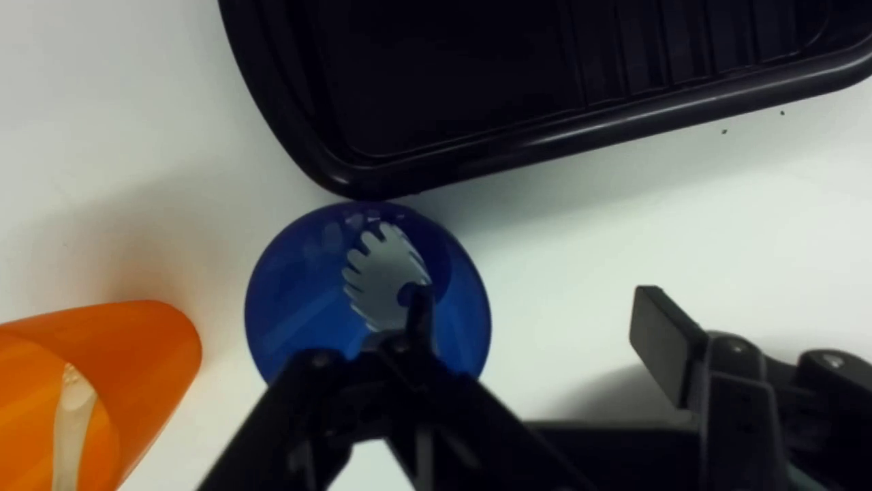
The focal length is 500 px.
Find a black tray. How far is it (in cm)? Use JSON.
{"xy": [518, 149], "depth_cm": 19.2}
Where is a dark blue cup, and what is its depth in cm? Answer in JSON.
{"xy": [327, 293], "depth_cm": 20.3}
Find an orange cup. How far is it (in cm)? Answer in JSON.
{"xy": [129, 368], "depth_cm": 18.6}
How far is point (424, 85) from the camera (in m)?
0.215
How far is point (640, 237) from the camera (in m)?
0.223
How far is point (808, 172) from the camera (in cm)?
21.3
